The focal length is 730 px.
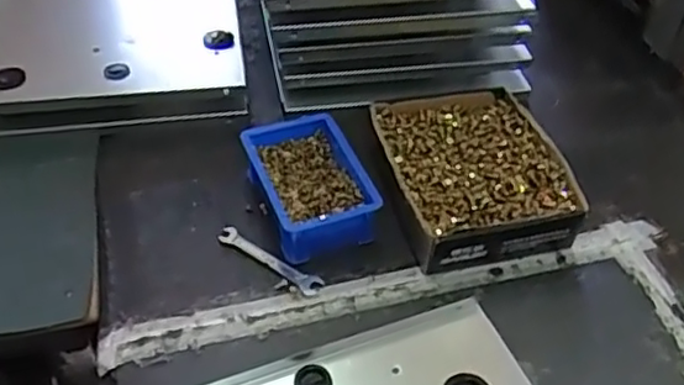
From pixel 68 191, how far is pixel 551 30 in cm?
78.1

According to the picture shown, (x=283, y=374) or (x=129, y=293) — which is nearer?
(x=283, y=374)

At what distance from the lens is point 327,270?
704 mm

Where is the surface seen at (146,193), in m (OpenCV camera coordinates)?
(-0.200, 0.001, 0.770)

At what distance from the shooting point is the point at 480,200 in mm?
746

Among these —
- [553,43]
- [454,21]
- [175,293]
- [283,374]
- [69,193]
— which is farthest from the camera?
[553,43]

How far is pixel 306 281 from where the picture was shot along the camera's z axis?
692 mm

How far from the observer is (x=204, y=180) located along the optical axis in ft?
2.600

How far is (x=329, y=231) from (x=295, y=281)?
0.057 meters

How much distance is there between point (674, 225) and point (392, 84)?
365mm

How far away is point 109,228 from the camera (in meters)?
0.735

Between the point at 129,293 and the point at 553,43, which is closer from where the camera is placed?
the point at 129,293

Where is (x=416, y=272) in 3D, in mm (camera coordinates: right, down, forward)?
(73, 78, 708)

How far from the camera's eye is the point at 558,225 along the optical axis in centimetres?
70.5

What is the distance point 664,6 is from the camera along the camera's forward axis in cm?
99.5

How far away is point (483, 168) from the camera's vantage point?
2.553ft

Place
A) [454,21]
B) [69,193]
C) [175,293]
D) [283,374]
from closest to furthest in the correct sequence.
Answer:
[283,374], [175,293], [69,193], [454,21]

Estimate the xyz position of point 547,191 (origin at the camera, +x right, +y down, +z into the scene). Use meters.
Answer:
(0.213, -0.001, 0.744)

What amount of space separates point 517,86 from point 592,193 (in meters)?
0.186

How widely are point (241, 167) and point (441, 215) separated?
0.231 meters

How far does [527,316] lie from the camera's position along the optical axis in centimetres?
67.2

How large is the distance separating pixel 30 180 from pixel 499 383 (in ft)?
1.684

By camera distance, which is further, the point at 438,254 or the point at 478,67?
the point at 478,67
